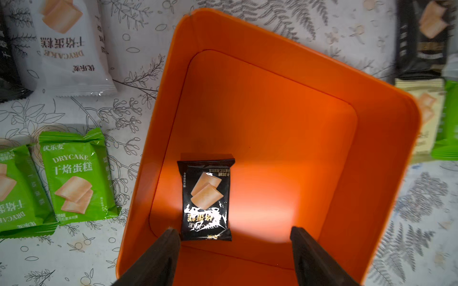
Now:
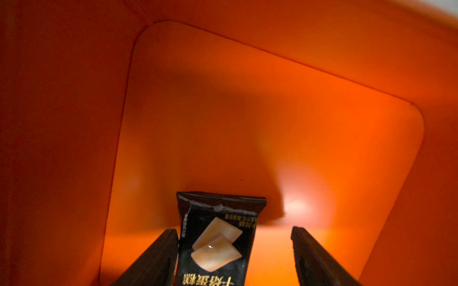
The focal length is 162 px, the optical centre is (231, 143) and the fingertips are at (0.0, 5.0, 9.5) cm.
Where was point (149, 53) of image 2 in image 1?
[197, 68]
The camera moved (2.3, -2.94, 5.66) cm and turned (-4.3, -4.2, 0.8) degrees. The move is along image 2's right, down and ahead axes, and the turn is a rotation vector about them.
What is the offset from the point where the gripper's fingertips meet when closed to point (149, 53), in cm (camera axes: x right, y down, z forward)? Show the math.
Match in image 1: (197, 68)
Lens distortion: small
With the camera's turn undone = (197, 68) rotated by (4.3, 4.2, -0.8) degrees = (207, 54)
Parallax in x = 207 − 149 = 58 px
Pixels from centre = 207 − 231 = -24 px
Depth = (focal length × move right − pixels from centre × move ahead) / parallax = (162 × 2.3 − (-24) × 5.66) / 58 = (372.6 − (-135.84)) / 58 = 508.44 / 58 = 8.8 cm
Right of the camera ≈ -4.5 cm
Down from the camera ≈ -4.6 cm
Offset = (right, down, depth) − fingertips = (-4.5, -4.6, 8.8) − (0.0, 5.0, 9.5) = (-4.5, -9.6, -0.7) cm
If I closed now, would that point be between the fingertips? no
